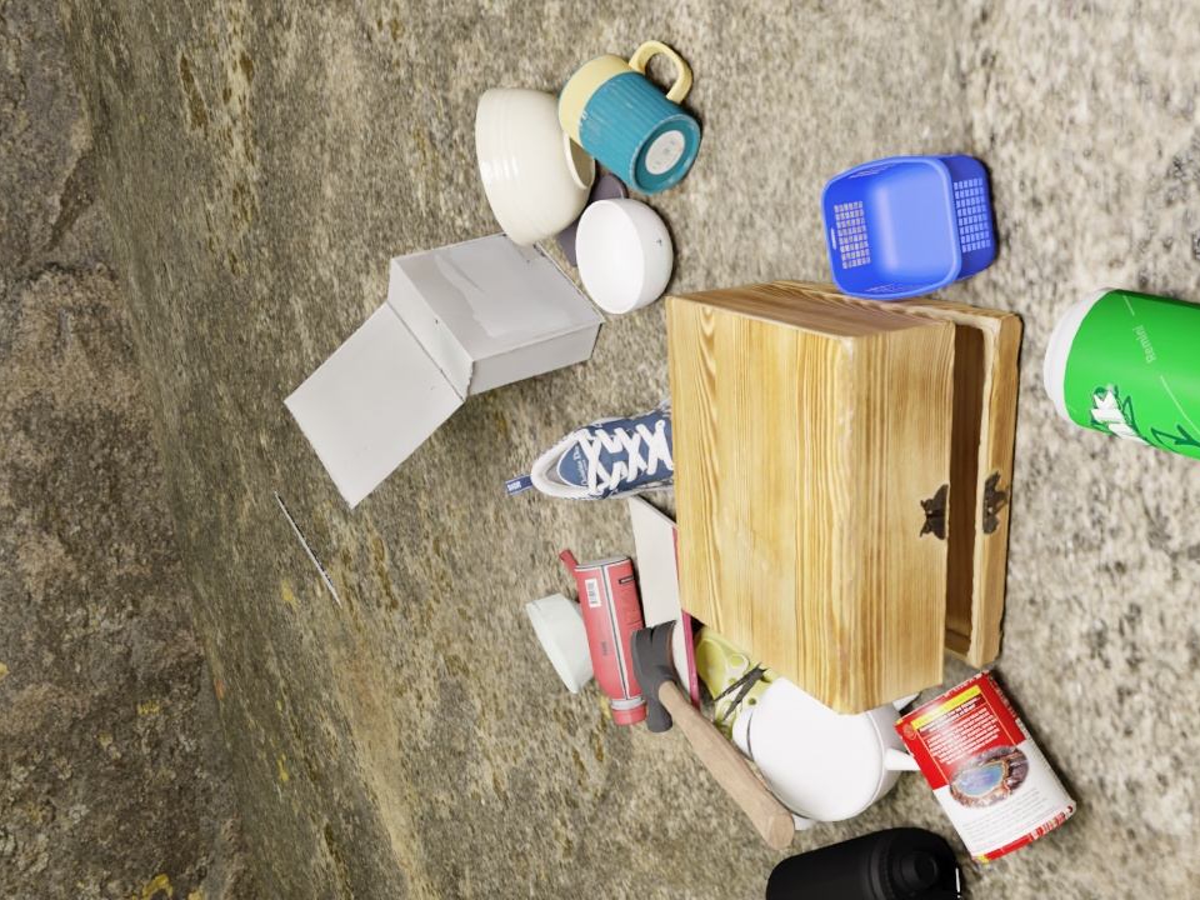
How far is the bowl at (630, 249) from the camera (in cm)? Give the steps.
Opposite edges: (624, 198), (624, 313)
Physical span ≈ 10.8 cm
Apparent span = 313 - 198 = 115 px
Focal length ≈ 1150 px
Distance from the camera = focal length * physical span / apparent span = 1150 * 10.8 / 115 = 108.0 cm
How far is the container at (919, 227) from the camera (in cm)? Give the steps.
Opposite edges: (824, 225), (993, 225)
Physical span ≈ 12.1 cm
Apparent span = 993 - 824 = 169 px
Distance from the camera = focal length * physical span / apparent span = 1150 * 12.1 / 169 = 82.3 cm
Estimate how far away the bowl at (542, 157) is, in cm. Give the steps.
Opposite edges: (529, 88), (529, 246)
Physical span ≈ 14.9 cm
Apparent span = 246 - 88 = 158 px
Distance from the camera = focal length * physical span / apparent span = 1150 * 14.9 / 158 = 108.4 cm
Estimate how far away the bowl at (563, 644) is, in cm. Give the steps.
Opposite edges: (537, 599), (579, 692)
Physical span ≈ 11.7 cm
Apparent span = sqrt((579 - 537)^2 + (692 - 599)^2) = 102 px
Distance from the camera = focal length * physical span / apparent span = 1150 * 11.7 / 102 = 131.9 cm
